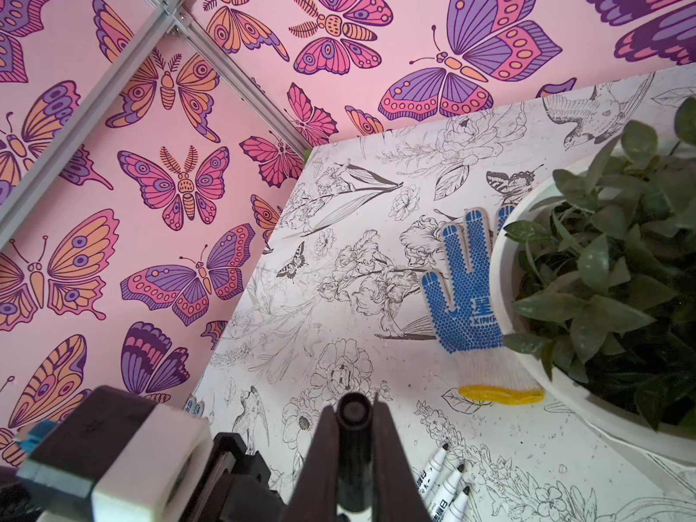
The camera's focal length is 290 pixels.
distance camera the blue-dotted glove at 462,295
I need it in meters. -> 0.352 meters.
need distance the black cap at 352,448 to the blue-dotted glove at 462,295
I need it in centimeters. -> 29.8 centimeters.
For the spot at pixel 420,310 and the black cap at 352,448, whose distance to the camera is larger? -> The spot at pixel 420,310.
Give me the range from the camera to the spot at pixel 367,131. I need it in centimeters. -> 66.1 centimeters.
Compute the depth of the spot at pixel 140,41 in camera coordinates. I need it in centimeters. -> 54.0 centimeters.
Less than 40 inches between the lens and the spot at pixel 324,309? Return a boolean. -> True
